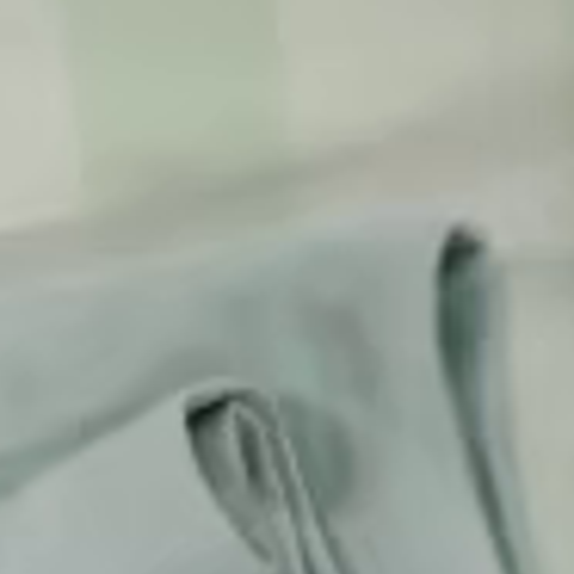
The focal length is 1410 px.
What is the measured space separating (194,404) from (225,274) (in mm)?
24

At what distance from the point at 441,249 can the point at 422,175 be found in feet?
0.04

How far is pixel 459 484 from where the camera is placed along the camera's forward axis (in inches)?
8.65

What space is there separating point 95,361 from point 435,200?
2.72 inches

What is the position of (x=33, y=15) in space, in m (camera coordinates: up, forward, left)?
(0.045, 0.235, 0.042)

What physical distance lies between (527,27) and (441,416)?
5.9 centimetres

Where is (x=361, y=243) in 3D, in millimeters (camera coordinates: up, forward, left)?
(6, 218, -11)

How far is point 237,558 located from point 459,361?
0.177 ft

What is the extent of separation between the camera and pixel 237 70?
0.718ft

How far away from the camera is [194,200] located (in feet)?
0.76

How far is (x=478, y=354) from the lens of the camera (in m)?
0.21

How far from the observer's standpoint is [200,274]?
0.23 metres

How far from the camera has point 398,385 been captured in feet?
0.73

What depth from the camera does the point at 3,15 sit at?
238 millimetres

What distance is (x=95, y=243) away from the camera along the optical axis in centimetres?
24.3

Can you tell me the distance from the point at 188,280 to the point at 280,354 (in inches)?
0.78

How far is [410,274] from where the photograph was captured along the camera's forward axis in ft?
0.70

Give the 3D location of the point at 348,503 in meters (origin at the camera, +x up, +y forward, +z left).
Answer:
(-0.035, 0.231, -0.010)
